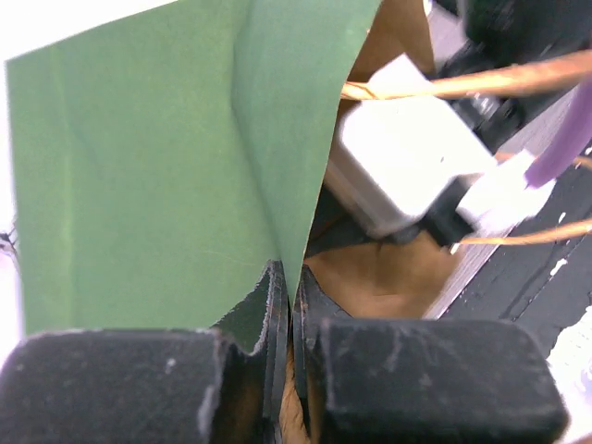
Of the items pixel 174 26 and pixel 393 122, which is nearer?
pixel 393 122

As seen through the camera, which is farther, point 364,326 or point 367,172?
point 367,172

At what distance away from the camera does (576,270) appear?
0.39 meters

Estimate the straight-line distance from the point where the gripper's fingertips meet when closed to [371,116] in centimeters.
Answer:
6.8

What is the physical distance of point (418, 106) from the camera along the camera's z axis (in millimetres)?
122

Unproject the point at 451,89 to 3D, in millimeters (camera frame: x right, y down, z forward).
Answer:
(51, -44, 119)

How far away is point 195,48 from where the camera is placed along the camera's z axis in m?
0.18

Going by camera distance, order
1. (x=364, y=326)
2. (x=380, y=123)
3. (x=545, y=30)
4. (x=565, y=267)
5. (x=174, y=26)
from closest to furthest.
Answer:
(x=364, y=326) < (x=380, y=123) < (x=545, y=30) < (x=174, y=26) < (x=565, y=267)

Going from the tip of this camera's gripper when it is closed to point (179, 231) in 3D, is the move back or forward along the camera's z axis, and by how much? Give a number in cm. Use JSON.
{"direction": "forward", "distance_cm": 3.0}

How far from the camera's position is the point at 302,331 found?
0.264ft

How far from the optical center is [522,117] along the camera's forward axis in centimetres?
18.9

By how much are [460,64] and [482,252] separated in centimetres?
30.1

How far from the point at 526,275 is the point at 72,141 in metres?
0.44

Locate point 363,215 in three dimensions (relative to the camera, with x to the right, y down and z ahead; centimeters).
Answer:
(2.6, -0.3, 14.4)

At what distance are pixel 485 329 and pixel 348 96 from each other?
9.8 centimetres

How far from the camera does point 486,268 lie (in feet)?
1.38

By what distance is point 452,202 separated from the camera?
0.12 metres

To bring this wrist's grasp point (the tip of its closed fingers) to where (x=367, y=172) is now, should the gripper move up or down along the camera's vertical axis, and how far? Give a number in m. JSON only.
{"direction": "up", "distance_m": 0.035}

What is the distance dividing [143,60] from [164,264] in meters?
0.10

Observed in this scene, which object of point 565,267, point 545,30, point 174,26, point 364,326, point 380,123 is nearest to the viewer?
point 364,326

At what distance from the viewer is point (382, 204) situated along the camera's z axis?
12.7 centimetres

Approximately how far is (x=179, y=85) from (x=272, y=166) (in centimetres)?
7.8

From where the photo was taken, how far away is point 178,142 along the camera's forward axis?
0.593 ft

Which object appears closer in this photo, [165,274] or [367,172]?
[367,172]

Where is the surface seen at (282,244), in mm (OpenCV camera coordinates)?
(-5, 7, 131)

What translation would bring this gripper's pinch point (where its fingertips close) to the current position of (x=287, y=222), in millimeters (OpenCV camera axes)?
(0, -19, -19)
